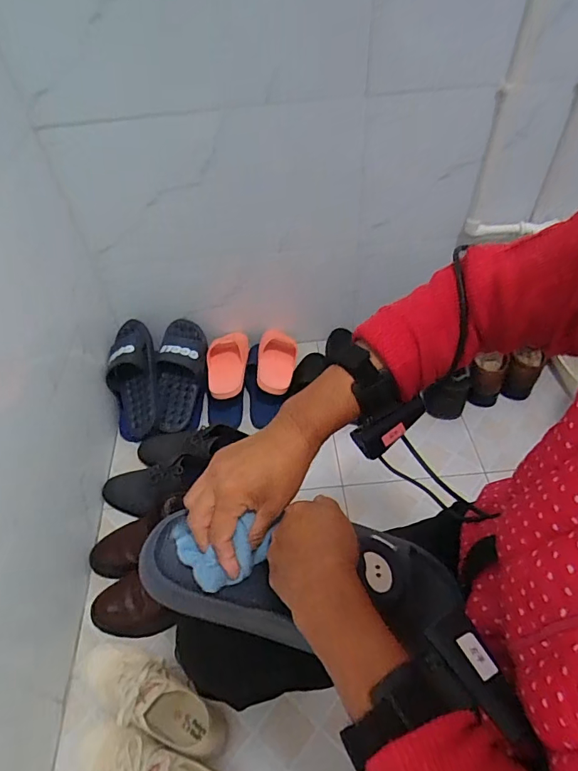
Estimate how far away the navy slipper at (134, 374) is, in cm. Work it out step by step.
Edge pixels: (129, 319), (135, 443)
Real span across the view ≈ 28.6 cm
Apparent span = sqrt((135 - 129)^2 + (443 - 319)^2) = 124 px
Focal length ≈ 460 px
Distance = focal length * real span / apparent span = 460 * 28.6 / 124 = 106.1 cm
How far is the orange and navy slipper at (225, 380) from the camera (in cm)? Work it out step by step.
Edge pixels: (230, 333), (220, 425)
Real span across the view ≈ 22.3 cm
Apparent span = sqrt((230 - 220)^2 + (425 - 333)^2) = 93 px
Distance = focal length * real span / apparent span = 460 * 22.3 / 93 = 110.3 cm
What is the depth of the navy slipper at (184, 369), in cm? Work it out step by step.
Edge pixels: (183, 319), (178, 432)
Real span across the view ≈ 26.5 cm
Apparent span = sqrt((183 - 178)^2 + (432 - 319)^2) = 113 px
Distance = focal length * real span / apparent span = 460 * 26.5 / 113 = 107.9 cm
